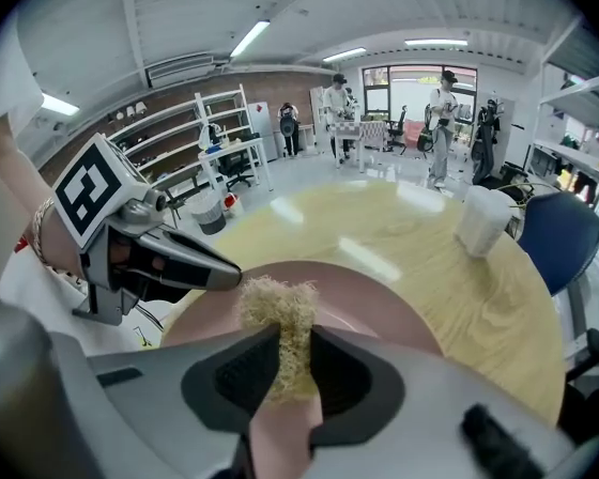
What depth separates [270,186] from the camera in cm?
242.8

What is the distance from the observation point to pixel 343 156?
10.779ft

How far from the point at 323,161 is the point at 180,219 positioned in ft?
9.876

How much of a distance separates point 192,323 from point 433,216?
1.298 ft

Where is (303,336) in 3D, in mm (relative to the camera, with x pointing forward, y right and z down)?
(96, 3, 64)

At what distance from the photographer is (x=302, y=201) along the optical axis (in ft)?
1.125

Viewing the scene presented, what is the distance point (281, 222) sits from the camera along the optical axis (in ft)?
0.958

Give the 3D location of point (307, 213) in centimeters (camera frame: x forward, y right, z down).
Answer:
(30.3, 1.5, -5.0)

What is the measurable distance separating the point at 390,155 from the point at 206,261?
4.468 meters

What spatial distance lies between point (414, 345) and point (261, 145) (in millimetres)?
2452

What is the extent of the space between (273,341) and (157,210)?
17.4 centimetres

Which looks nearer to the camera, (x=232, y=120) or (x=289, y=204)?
(x=289, y=204)

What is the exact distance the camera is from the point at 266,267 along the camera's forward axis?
0.180 metres

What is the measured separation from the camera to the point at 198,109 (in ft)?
9.237

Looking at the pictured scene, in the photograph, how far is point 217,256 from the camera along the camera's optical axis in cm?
17.1

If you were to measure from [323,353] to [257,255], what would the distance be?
181mm

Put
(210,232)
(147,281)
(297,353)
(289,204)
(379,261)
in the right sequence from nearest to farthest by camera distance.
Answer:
(297,353)
(147,281)
(379,261)
(289,204)
(210,232)

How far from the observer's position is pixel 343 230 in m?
0.249

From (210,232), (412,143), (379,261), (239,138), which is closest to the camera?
(379,261)

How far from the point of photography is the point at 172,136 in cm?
281.5

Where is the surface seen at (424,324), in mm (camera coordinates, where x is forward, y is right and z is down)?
(108, 108, 72)

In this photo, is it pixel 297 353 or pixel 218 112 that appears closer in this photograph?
pixel 297 353
